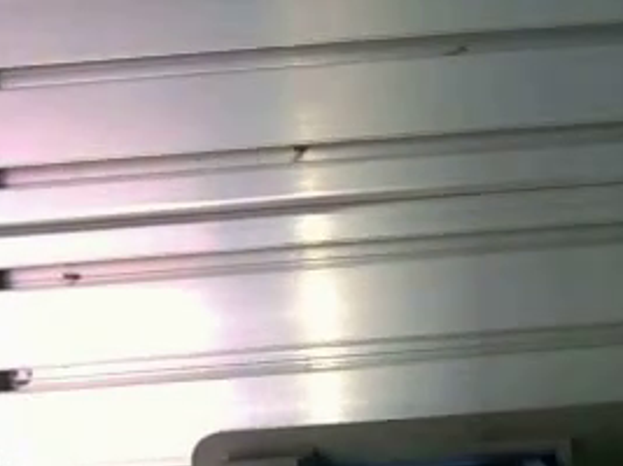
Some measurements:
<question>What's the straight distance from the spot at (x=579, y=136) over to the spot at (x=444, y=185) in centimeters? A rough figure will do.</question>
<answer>6 cm</answer>
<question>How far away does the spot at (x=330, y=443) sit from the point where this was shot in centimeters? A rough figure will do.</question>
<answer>36 cm</answer>
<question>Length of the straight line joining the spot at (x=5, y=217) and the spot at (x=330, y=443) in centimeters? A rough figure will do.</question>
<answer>16 cm</answer>
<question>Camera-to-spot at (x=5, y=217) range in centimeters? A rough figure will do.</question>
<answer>40 cm</answer>
